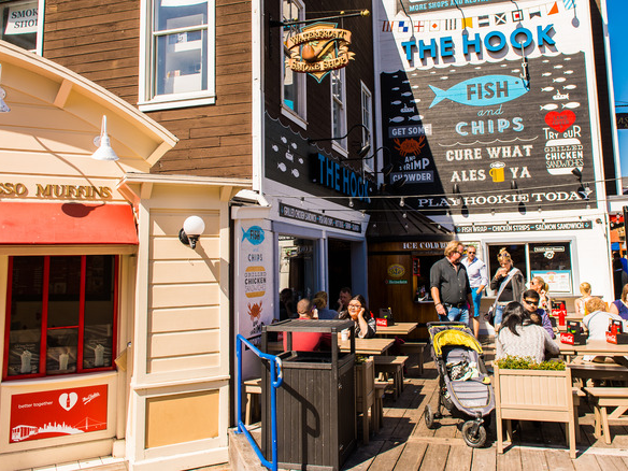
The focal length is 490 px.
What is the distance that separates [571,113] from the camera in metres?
11.8

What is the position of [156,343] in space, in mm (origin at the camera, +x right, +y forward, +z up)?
(-1610, 5123, -1111)

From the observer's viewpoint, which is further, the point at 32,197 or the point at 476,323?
the point at 476,323

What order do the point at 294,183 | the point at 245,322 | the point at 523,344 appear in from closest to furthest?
the point at 523,344
the point at 245,322
the point at 294,183

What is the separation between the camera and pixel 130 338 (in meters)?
5.59

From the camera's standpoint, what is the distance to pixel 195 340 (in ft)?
17.3

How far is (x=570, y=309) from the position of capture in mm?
11137

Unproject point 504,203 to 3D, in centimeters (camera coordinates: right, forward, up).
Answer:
(480, 1195, 80)

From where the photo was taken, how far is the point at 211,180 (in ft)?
17.0

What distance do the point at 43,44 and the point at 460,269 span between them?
7.26 meters

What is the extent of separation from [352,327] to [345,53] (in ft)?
13.1

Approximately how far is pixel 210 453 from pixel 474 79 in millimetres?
10949

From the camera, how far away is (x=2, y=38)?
26.0ft

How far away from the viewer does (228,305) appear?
215 inches

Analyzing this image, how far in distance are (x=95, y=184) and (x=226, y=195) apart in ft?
4.63

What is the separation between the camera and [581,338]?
573 cm

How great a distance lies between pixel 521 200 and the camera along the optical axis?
11.9 meters

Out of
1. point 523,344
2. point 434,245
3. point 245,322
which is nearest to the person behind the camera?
point 523,344

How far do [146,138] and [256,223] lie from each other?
1.65m

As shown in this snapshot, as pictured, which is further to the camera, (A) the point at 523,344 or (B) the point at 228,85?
(B) the point at 228,85

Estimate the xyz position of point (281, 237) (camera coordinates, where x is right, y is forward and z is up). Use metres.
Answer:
(-0.48, 7.39, -0.02)

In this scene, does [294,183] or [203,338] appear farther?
[294,183]

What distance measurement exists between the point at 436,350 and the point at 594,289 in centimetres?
789
